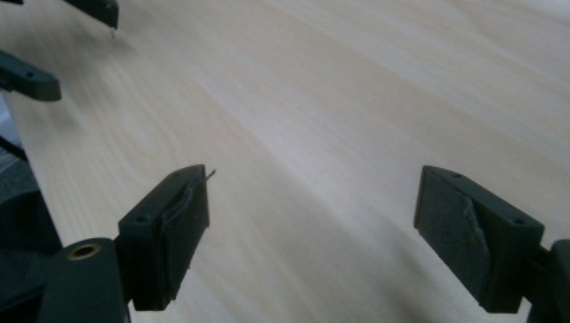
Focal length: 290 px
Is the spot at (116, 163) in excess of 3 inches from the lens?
Yes.
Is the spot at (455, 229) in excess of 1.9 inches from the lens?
Yes.
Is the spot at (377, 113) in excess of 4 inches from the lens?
Yes.
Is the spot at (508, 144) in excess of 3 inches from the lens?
Yes.
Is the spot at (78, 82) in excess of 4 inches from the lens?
Yes.
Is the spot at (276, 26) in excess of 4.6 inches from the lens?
Yes.
